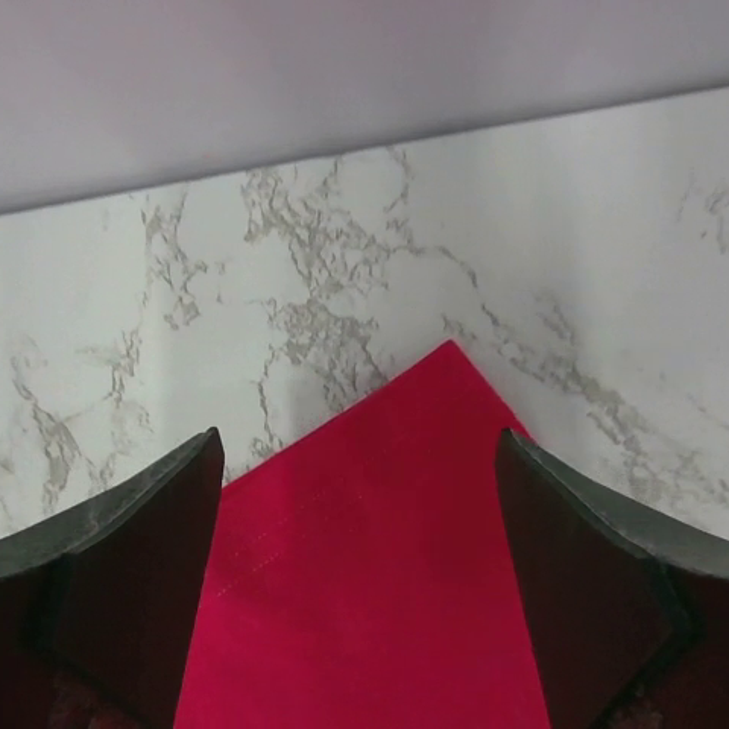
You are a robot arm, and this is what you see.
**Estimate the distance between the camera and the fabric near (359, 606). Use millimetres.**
171 mm.

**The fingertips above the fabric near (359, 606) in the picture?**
Yes.

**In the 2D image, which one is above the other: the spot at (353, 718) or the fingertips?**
The fingertips.

